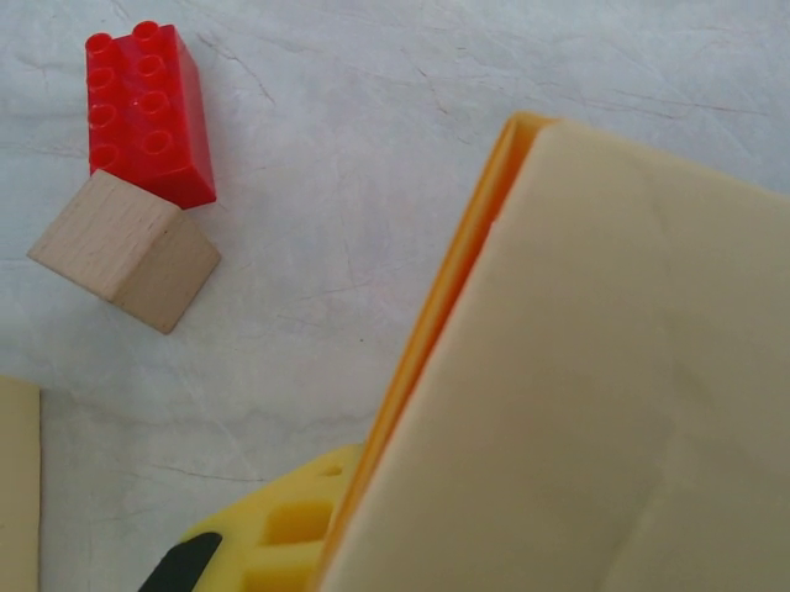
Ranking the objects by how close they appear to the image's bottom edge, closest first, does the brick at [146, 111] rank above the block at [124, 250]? no
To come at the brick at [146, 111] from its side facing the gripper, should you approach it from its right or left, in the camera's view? right
